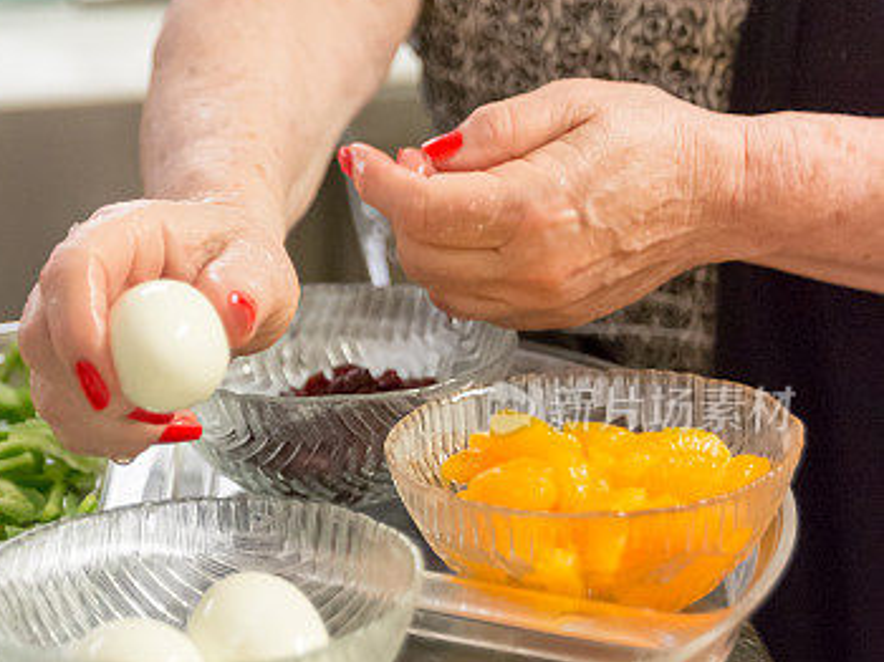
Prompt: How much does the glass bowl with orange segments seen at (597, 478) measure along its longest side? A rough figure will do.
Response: Approximately 13 cm.

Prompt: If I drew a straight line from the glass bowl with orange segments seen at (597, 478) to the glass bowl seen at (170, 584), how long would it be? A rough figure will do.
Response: Estimated: 14 cm.

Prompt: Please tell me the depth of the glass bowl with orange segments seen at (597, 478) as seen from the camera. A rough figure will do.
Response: I'd estimate 103 cm.

